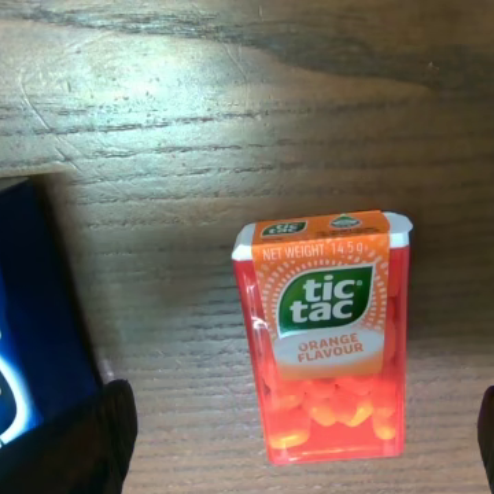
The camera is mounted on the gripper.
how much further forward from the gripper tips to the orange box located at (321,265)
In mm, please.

Around 12 millimeters to go.

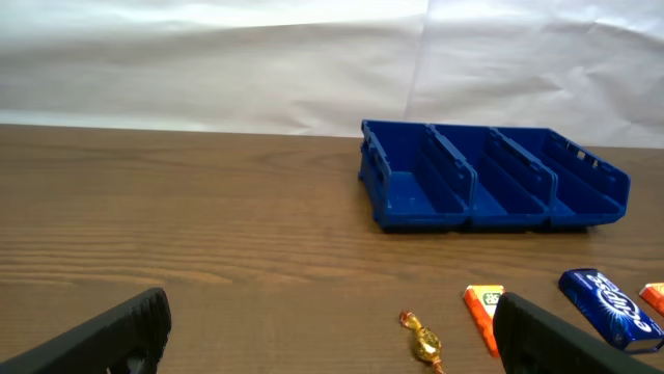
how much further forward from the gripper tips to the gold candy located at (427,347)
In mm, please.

Around 112 millimeters to go.

